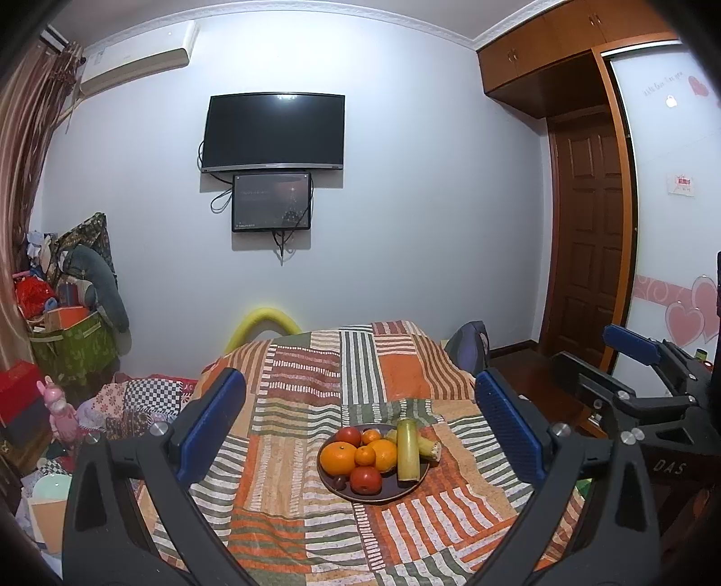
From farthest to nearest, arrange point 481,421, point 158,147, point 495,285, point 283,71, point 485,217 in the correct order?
point 495,285
point 485,217
point 283,71
point 158,147
point 481,421

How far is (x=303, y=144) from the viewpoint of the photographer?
1227mm

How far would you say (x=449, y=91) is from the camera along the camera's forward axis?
144.2 centimetres

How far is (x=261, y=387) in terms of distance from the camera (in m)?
0.58

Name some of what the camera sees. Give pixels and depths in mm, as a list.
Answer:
- small dark fruit (339,482): 359 mm
- smaller screen (271,203): 1242 mm
- dark round plate (407,488): 351 mm
- patchwork striped cloth (315,375): 656 mm
- wooden door (591,235): 1491 mm
- wall TV (273,130): 1166 mm

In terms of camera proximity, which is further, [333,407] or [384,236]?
[384,236]

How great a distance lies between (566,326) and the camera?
1.76m

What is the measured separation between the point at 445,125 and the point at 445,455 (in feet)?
5.81

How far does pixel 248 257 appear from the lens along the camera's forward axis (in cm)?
134.3

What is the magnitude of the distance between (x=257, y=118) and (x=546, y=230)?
2232 millimetres

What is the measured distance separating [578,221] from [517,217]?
0.52 metres

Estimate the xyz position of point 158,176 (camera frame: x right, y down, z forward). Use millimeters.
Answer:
(-1081, -610, 1090)

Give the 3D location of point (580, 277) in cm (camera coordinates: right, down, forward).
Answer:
(166.4, -10.3, 162.5)

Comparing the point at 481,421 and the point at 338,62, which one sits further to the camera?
the point at 338,62

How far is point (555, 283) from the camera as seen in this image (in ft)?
6.12

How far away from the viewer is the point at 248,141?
44.89 inches

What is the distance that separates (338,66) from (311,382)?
5.395 ft

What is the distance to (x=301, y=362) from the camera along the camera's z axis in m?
0.68
